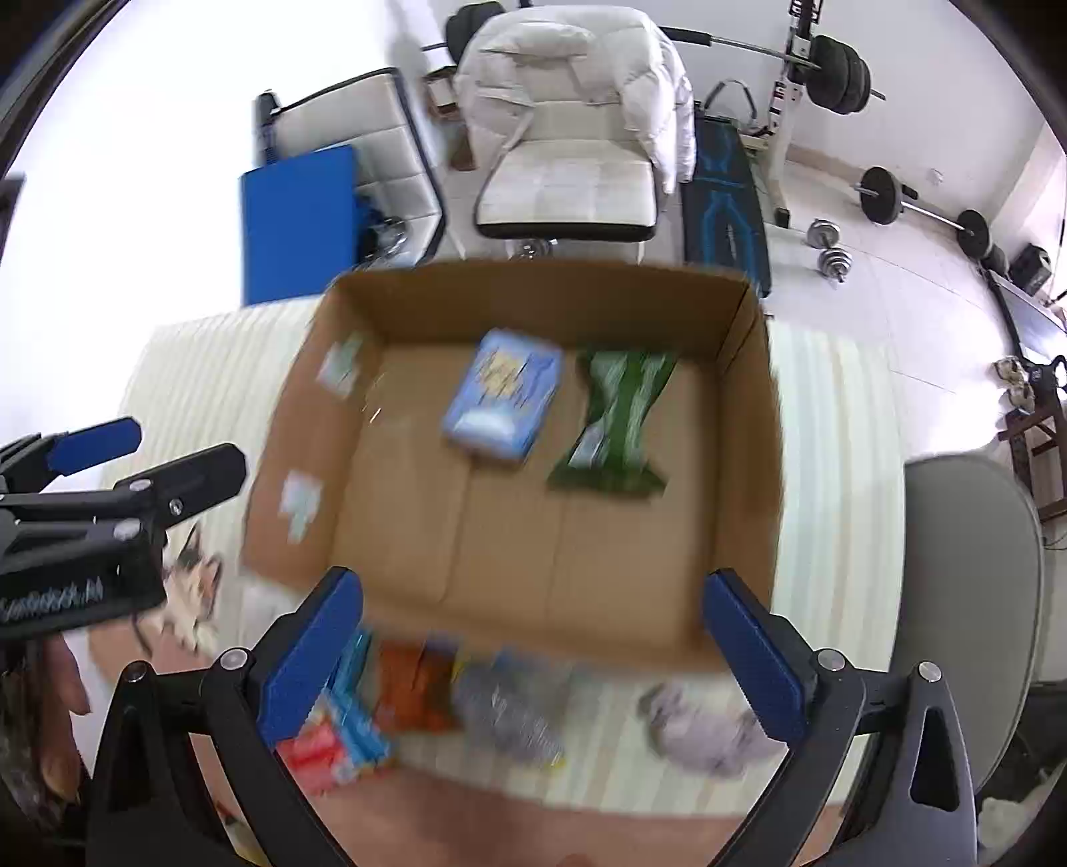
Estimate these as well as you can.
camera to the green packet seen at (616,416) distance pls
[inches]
10.9 in.

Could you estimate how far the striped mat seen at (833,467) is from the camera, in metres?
0.289 m.

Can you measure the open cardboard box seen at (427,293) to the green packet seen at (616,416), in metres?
0.179 m.

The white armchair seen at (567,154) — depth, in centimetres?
89.3 cm.

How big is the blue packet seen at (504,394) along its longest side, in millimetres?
102 mm.

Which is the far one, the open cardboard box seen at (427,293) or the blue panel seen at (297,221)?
The blue panel.

